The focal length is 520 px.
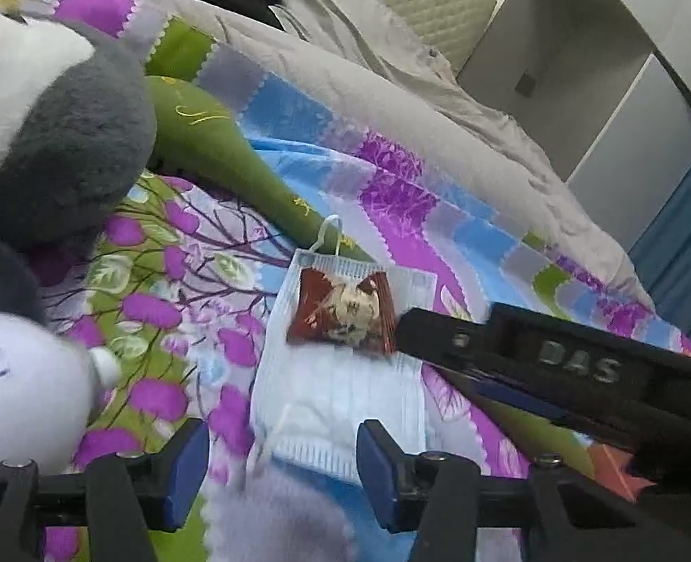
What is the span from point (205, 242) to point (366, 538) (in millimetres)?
191

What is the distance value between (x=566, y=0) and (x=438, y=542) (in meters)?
2.385

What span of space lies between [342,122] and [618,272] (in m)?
0.593

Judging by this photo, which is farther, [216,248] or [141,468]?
[216,248]

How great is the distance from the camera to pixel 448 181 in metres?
0.558

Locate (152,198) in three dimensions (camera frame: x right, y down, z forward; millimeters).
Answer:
(-109, -48, 279)

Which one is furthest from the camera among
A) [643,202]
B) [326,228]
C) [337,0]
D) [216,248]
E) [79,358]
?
[643,202]

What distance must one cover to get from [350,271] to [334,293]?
0.105 feet

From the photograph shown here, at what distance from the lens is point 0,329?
0.122 metres

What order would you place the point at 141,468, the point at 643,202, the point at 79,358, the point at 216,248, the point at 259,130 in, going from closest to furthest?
the point at 141,468 → the point at 79,358 → the point at 216,248 → the point at 259,130 → the point at 643,202

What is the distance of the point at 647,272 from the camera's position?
2.280 meters

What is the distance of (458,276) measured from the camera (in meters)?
0.460

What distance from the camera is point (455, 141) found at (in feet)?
1.950

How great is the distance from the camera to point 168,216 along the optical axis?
11.11 inches

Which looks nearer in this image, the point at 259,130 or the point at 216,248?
the point at 216,248

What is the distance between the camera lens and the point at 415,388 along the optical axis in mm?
287

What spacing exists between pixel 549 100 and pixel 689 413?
2267mm

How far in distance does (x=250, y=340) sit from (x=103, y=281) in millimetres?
78

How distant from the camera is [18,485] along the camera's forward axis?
0.073m

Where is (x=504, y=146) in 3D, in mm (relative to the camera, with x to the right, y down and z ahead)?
(308, -257, 937)

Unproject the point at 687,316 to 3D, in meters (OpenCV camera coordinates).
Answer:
(1.622, 0.141, 2.045)

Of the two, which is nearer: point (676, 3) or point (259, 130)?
point (259, 130)

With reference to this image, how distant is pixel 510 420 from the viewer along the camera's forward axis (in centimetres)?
30.7
